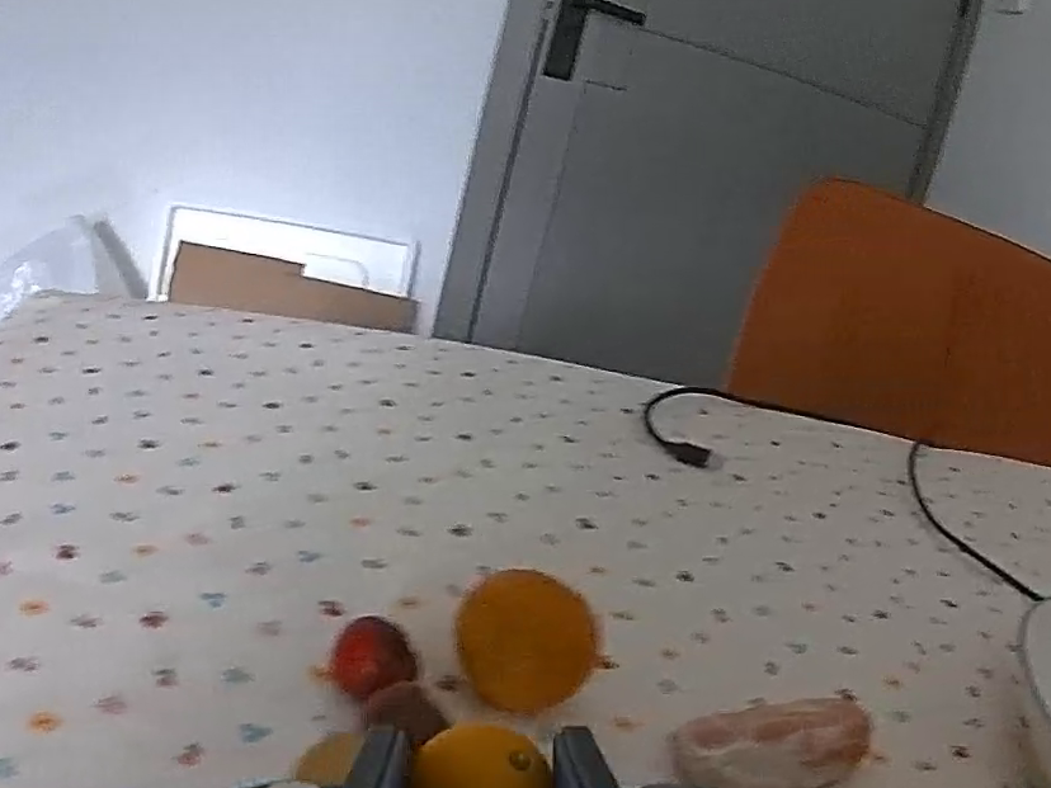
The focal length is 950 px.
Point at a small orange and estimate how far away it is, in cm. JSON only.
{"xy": [527, 637], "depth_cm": 25.8}
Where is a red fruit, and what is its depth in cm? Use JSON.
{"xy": [371, 654], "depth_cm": 24.9}
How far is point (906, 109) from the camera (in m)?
1.575
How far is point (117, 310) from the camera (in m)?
0.488
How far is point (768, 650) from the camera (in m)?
0.329
